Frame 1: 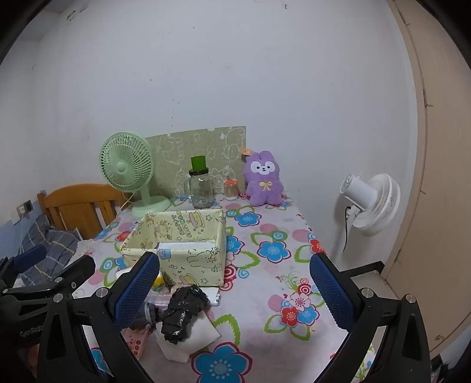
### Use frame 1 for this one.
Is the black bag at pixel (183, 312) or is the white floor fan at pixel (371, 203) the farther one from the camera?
the white floor fan

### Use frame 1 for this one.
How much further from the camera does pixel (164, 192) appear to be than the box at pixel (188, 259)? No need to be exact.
20 in

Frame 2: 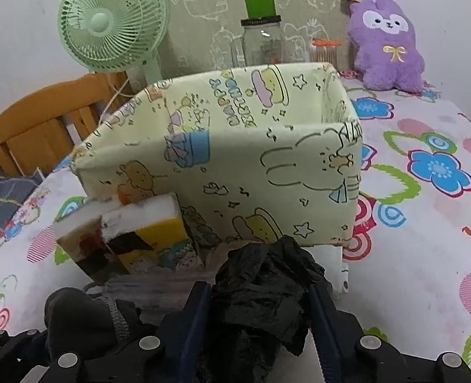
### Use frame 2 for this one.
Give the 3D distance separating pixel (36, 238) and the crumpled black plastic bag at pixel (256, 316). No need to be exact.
13 in

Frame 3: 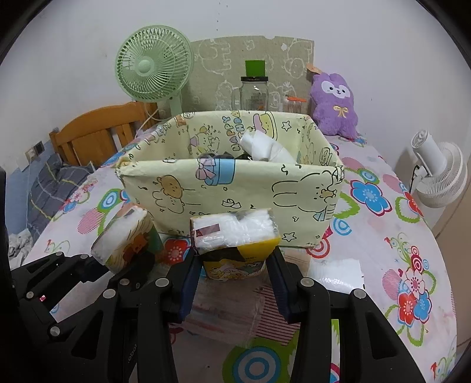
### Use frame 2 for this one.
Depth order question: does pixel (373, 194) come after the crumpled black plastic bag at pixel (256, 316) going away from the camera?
yes

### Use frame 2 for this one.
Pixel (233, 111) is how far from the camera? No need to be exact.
11 in

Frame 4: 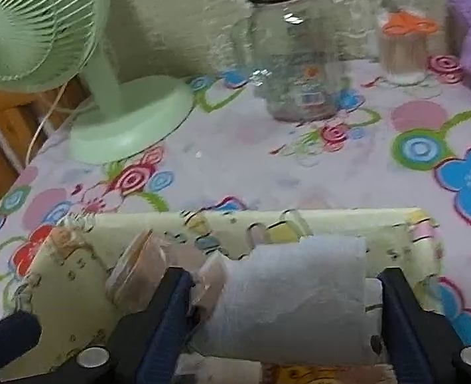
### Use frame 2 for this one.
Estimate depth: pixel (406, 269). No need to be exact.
6 in

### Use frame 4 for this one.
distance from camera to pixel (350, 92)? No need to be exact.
17 in

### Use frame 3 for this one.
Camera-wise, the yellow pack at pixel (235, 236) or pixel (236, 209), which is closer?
the yellow pack at pixel (235, 236)

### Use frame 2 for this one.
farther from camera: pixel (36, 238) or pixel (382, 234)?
pixel (36, 238)

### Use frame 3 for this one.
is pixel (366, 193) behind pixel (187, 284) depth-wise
yes

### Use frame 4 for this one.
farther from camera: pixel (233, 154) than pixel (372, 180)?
yes

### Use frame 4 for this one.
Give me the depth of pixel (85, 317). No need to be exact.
9 in

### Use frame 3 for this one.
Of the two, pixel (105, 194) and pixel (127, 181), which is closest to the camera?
pixel (127, 181)

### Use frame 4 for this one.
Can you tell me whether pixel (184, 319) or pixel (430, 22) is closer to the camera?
pixel (184, 319)

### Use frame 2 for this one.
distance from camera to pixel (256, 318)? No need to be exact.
4 in

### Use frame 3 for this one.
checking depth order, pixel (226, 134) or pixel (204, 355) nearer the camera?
pixel (204, 355)

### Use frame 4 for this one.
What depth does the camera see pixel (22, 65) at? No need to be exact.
13 in

